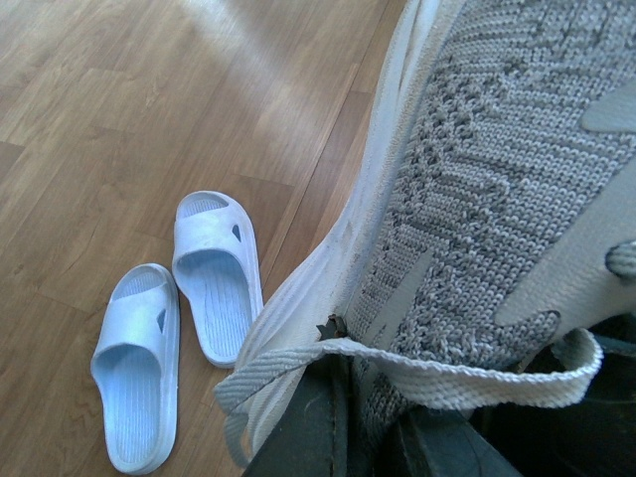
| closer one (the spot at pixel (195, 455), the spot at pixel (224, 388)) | The spot at pixel (224, 388) |
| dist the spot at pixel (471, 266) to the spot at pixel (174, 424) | 506mm |
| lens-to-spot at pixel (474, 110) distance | 79mm |
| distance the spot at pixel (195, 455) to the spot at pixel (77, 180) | 511mm |
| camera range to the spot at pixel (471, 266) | 68mm |
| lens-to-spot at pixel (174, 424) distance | 479mm |
